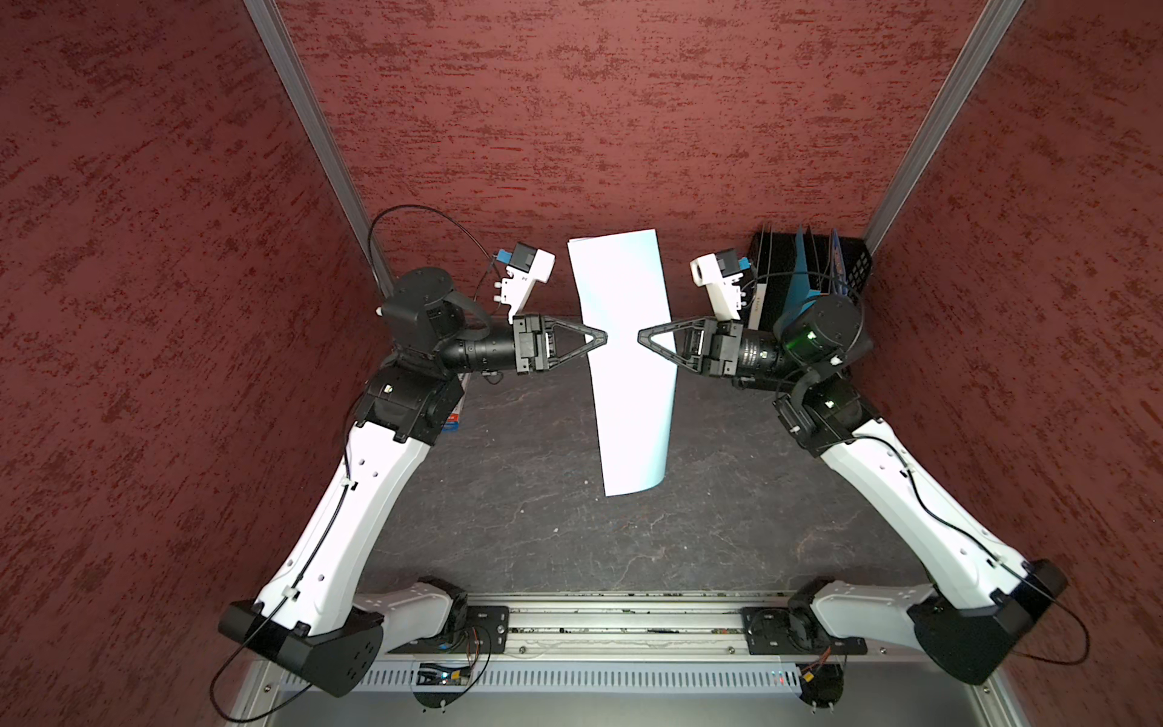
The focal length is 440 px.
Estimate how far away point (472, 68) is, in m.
0.778
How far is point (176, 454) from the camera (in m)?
0.589
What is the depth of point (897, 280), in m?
0.976
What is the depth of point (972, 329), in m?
0.782
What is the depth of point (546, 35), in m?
0.741
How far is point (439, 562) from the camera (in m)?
0.827
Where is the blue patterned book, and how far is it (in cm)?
(838, 271), 91.1 cm
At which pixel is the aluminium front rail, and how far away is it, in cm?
(553, 644), 74.4 cm
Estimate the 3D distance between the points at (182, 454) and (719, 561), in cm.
86.9
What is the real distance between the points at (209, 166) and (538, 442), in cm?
72.9
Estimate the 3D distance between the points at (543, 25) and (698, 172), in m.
0.400
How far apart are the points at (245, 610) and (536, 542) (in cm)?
53.3
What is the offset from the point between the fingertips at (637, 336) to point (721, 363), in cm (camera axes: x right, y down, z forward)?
8.6, 3.1, -3.8
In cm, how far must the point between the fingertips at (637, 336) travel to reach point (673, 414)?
10.4
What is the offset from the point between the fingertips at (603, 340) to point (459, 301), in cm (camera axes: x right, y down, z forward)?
-14.1, -3.3, -9.2
